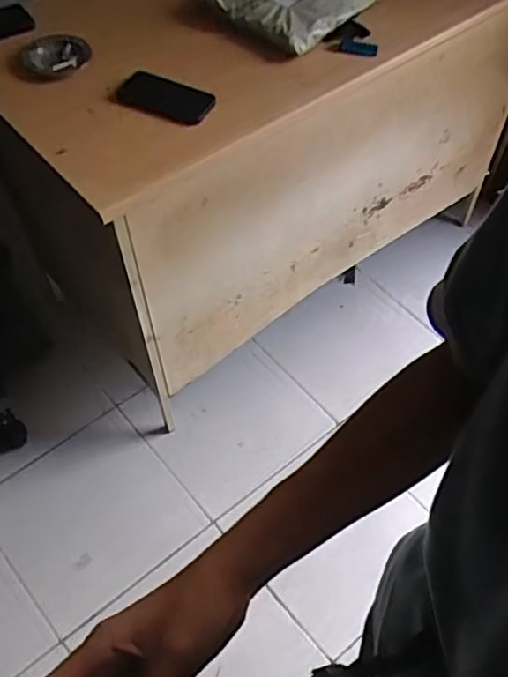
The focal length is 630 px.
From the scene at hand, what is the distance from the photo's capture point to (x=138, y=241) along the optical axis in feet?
3.518

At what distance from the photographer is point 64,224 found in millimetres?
1513

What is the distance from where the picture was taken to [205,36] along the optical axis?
45.40 inches

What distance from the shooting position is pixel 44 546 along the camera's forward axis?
1354mm

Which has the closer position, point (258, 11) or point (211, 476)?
point (258, 11)

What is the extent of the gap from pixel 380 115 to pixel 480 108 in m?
0.402

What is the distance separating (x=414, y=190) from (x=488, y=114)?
25.7 centimetres

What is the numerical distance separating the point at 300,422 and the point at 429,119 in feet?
2.526

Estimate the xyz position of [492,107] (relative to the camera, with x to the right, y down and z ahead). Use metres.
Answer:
(0.590, -0.566, 1.596)

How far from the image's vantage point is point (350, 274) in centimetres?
176.5

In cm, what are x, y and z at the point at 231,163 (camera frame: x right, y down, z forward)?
(-3.6, -28.4, 107.5)

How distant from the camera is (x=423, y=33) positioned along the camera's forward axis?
1.251 m

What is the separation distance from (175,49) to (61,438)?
898mm

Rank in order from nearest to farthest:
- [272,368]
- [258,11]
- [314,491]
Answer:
[314,491] < [258,11] < [272,368]

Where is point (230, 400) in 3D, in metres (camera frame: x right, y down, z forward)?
(-0.058, 0.160, 1.603)

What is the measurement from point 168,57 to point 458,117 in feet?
2.496

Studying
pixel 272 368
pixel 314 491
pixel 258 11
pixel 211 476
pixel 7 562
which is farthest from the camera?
pixel 272 368

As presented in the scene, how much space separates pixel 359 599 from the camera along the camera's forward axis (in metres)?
1.282

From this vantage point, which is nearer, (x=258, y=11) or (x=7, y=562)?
(x=258, y=11)

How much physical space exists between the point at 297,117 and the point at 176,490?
33.09 inches

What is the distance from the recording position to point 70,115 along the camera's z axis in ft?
3.500

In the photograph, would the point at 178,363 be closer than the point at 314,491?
No

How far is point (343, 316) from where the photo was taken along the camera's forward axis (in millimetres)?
1758
